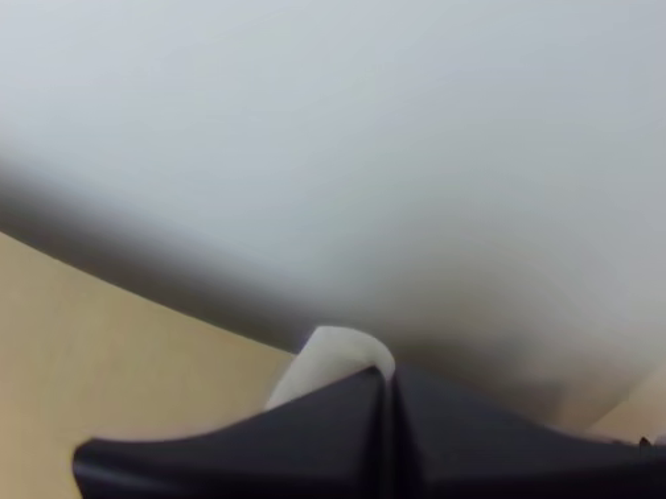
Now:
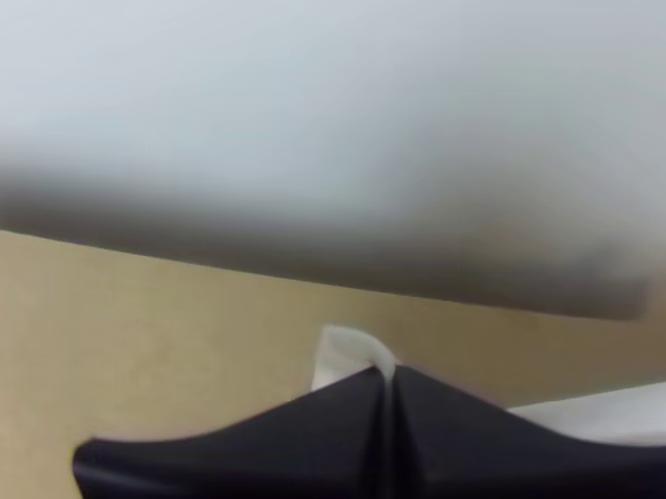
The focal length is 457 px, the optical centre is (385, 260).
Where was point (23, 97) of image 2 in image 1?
[40, 120]
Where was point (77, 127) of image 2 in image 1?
[80, 160]
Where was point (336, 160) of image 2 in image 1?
[289, 237]
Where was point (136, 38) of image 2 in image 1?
[144, 100]
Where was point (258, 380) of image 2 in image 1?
[189, 401]
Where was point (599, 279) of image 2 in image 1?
[517, 376]
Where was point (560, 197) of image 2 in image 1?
[484, 299]
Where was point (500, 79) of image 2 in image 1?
[440, 191]
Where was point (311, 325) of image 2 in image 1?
[238, 369]
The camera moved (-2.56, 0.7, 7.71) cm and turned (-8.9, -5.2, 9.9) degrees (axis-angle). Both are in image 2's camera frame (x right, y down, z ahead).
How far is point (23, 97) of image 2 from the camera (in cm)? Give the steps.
In image 1: (40, 120)
Lens distortion: too large to triangulate
Depth by eye ≈ 31.0 cm
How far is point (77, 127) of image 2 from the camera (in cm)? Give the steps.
In image 1: (80, 160)
Lens distortion: too large to triangulate
Depth by eye ≈ 35.0 cm
